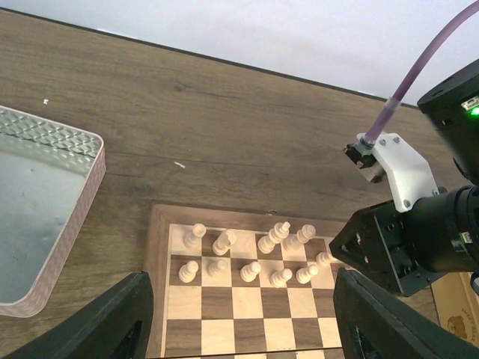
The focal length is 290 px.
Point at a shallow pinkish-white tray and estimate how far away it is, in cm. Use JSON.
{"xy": [52, 161], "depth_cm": 32.1}
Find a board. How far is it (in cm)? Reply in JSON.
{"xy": [223, 314], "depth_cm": 27.4}
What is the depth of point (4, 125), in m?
0.31
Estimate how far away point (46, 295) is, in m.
0.25
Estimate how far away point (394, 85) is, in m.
0.67
